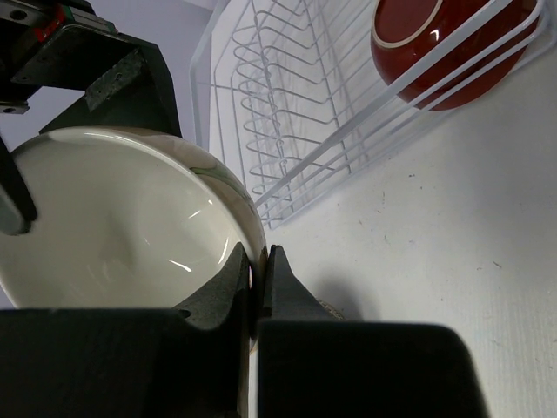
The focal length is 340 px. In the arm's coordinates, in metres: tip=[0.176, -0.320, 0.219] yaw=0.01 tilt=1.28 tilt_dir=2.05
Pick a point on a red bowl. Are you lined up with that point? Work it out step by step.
Red bowl: pixel (409, 28)
Going straight down, the gripper lands at: (494, 258)
Offset right in the picture: about 0.001 m
Offset up in the picture: about 0.155 m
Picture right, in the arm's axes = (cos(yaw), sin(yaw)) = (cos(0.01), sin(0.01)) = (1.000, 0.010)
Picture up, in the arm's axes = (-sin(yaw), cos(yaw)) = (-0.010, 1.000)
Move = offset right * picture right + offset up * picture up = 0.001 * (1.000, 0.010) + 0.155 * (-0.010, 1.000) = (-0.001, 0.155) m
Goal = tip + move = (0.176, -0.320) + (-0.001, 0.155) = (0.175, -0.165) m
Length of the move = sqrt((-0.001)^2 + 0.155^2) = 0.155 m
Lined up (within 0.02 m)? 0.155 >= 0.02, so no
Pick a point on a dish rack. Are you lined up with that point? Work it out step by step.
Dish rack: pixel (306, 113)
Going straight down, the gripper lands at: (494, 258)
Offset right in the picture: about -0.224 m
Offset up in the picture: about 0.199 m
Picture right, in the arm's axes = (cos(yaw), sin(yaw)) = (cos(0.01), sin(0.01)) = (1.000, 0.010)
Picture up, in the arm's axes = (-sin(yaw), cos(yaw)) = (-0.010, 1.000)
Move = offset right * picture right + offset up * picture up = -0.224 * (1.000, 0.010) + 0.199 * (-0.010, 1.000) = (-0.226, 0.197) m
Goal = tip + move = (0.176, -0.320) + (-0.226, 0.197) = (-0.050, -0.123) m
Length of the move = sqrt((-0.226)^2 + 0.197^2) = 0.300 m
Lined up (within 0.02 m)? 0.300 >= 0.02, so no
